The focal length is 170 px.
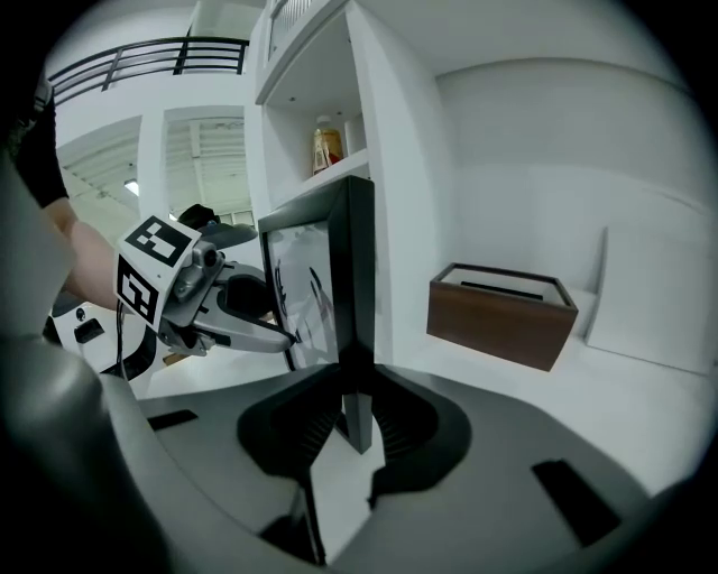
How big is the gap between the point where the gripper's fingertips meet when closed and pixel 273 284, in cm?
10.3

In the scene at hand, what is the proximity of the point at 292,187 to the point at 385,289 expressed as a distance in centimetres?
31.1

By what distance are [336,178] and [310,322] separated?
16.1 cm

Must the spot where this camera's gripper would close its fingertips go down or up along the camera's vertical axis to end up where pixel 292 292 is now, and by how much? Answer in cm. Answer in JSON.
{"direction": "up", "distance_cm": 4.6}

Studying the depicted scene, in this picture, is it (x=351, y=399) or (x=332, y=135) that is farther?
(x=332, y=135)

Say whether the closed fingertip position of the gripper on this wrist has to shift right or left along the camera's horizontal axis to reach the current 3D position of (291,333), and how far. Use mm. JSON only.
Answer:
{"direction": "left", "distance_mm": 57}

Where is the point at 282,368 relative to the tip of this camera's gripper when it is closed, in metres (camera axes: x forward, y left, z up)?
(0.122, 0.110, -0.076)

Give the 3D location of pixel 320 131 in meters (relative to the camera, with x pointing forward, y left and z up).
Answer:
(0.279, 0.081, 0.315)

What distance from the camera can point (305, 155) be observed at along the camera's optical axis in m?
0.32

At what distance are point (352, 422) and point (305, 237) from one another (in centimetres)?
14.7

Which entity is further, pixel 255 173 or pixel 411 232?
pixel 255 173

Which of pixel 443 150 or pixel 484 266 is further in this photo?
pixel 484 266

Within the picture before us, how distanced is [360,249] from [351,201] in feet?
0.08

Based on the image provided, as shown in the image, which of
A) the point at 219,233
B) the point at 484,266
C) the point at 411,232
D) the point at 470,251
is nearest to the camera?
the point at 411,232

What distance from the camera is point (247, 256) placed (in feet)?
2.58

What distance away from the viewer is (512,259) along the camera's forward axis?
25.4 cm

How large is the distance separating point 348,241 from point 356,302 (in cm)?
3.1

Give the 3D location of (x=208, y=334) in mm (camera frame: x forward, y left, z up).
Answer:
(120, 136, -46)

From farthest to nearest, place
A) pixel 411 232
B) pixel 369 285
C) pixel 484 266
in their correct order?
pixel 484 266, pixel 411 232, pixel 369 285

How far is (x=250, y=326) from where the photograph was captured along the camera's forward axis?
0.466 ft

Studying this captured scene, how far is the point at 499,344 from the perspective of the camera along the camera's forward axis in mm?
186

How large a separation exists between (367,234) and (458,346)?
240 mm

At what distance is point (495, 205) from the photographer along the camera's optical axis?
24.9 cm

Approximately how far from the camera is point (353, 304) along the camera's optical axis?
8.8 cm

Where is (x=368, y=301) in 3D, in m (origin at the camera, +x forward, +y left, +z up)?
(0.094, -0.005, -0.010)

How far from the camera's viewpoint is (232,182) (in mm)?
2706

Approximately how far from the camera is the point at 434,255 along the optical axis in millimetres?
239
